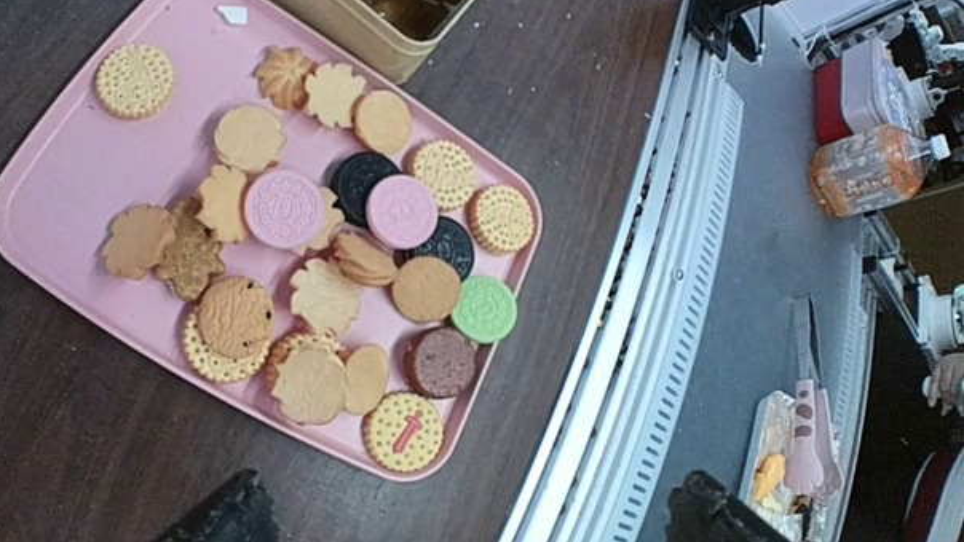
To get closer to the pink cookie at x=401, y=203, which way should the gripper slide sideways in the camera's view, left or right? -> left
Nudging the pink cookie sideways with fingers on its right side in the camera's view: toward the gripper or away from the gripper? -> away from the gripper
